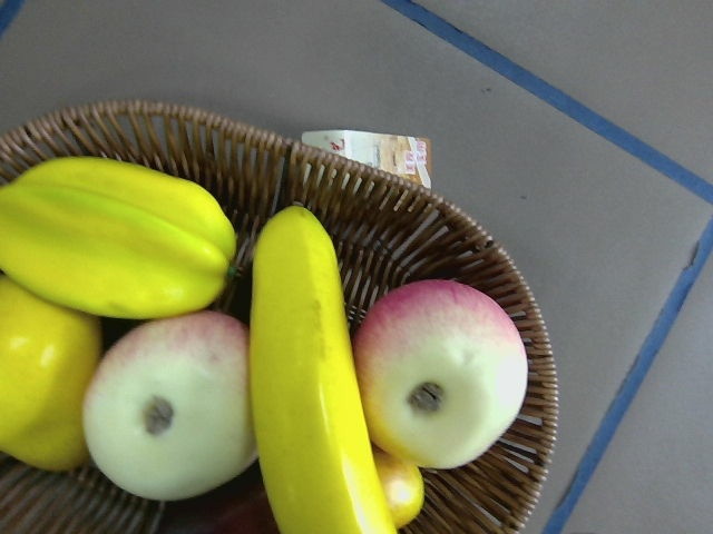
Prompt: Figure out whether point <192, 417> or point <281, 68> is nearer the camera.
Response: point <192, 417>

Prompt: Figure out whether point <525, 306> or point <118, 316> is nearer the camera.
Response: point <118, 316>

Prompt: Figure out whether point <171, 515> or point <509, 183> is nearer the camera.
Response: point <171, 515>

Prompt: Estimate depth: point <510, 413>.
Response: about 21.2 centimeters

Prompt: dist point <118, 316> to point <510, 413>?
Response: about 16.6 centimeters

Prompt: Give the 3D distance separating point <281, 68> and point <525, 306>.
Response: about 18.1 centimeters

